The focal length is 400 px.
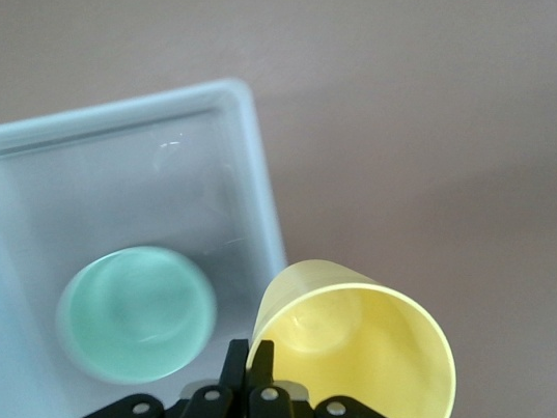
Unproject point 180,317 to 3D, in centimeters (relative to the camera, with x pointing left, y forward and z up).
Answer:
(9.6, 39.2, -10.7)

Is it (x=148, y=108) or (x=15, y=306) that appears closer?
(x=148, y=108)

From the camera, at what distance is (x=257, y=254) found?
391 millimetres

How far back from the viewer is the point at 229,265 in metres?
0.39

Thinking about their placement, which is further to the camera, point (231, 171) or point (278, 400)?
point (231, 171)

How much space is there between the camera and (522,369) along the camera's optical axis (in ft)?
1.63

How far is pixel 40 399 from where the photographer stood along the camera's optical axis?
1.235 ft

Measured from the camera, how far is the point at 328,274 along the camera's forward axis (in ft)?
0.56

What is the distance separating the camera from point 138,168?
1.166 ft

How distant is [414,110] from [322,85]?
0.325 ft

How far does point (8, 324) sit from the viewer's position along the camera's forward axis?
0.35 m

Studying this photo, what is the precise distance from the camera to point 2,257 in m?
0.34

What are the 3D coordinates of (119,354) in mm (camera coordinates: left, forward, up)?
(146, 365, -133)

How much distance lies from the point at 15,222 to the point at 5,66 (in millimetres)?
129

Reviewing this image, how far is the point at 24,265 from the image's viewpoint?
352mm

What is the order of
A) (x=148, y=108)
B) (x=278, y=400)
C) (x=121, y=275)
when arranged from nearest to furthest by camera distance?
(x=278, y=400), (x=148, y=108), (x=121, y=275)

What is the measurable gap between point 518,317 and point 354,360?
0.37m

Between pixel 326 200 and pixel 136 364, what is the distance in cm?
23.7

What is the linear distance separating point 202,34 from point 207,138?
0.09 meters

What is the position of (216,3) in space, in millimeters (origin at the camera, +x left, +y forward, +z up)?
(54, 345, 177)

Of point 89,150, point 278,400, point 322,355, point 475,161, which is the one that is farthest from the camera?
point 475,161

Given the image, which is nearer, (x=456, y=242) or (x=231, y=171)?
(x=231, y=171)

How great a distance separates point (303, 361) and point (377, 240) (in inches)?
8.85
